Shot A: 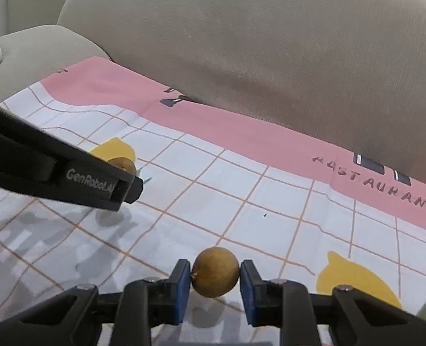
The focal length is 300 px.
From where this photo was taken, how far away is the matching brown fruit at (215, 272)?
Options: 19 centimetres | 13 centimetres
13 centimetres

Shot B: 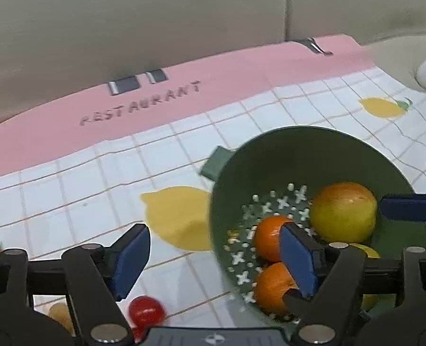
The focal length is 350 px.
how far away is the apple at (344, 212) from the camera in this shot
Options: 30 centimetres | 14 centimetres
30 centimetres

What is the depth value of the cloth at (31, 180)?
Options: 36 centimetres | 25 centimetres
36 centimetres

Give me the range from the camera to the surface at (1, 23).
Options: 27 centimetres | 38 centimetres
38 centimetres

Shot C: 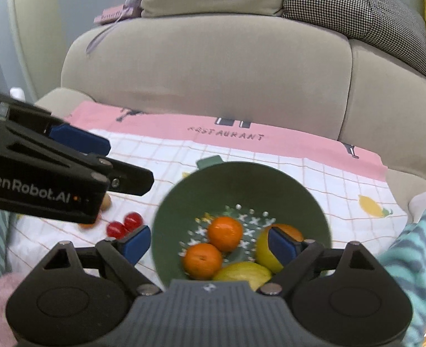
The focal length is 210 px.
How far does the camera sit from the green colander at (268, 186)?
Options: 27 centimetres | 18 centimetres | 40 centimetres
27 centimetres

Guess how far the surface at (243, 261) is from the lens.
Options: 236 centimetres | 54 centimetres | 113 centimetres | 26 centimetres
26 centimetres

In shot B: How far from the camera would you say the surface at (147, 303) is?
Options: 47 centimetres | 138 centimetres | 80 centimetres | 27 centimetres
27 centimetres

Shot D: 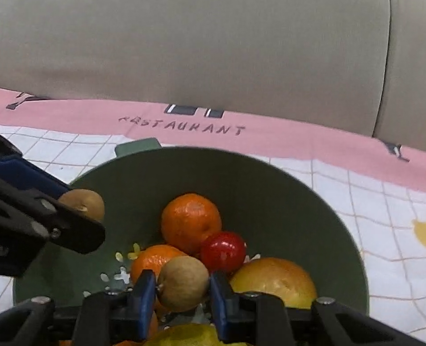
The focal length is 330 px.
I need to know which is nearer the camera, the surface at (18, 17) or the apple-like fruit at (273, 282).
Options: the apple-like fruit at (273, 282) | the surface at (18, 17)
the apple-like fruit at (273, 282)

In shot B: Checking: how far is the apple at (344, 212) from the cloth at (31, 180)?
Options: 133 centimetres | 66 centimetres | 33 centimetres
33 centimetres

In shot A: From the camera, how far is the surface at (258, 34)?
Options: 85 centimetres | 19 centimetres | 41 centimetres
41 centimetres

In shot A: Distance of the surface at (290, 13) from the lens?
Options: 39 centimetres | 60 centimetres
39 centimetres

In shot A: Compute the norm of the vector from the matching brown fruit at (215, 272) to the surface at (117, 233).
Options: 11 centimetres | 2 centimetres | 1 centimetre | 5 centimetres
11 centimetres

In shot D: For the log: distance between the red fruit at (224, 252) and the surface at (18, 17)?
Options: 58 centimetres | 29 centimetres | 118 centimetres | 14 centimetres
58 centimetres

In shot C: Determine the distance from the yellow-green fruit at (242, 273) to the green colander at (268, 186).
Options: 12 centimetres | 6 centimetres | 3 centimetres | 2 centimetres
12 centimetres

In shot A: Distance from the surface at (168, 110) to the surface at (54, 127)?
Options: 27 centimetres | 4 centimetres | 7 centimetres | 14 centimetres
14 centimetres

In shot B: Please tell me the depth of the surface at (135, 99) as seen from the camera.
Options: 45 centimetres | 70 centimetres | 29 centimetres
45 centimetres

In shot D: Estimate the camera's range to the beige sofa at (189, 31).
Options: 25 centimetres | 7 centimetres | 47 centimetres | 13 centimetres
47 centimetres

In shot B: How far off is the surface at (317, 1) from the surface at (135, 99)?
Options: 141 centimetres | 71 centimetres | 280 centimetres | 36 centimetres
36 centimetres

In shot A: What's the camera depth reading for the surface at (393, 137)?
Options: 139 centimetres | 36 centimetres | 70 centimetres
36 centimetres

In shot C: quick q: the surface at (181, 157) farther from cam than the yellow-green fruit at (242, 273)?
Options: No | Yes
Yes

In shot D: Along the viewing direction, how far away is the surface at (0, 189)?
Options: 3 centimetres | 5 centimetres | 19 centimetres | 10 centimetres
10 centimetres

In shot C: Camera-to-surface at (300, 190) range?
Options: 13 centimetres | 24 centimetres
24 centimetres

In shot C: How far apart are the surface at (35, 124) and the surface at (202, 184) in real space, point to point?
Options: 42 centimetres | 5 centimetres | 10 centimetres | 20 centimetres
20 centimetres

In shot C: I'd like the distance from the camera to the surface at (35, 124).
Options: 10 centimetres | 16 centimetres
10 centimetres

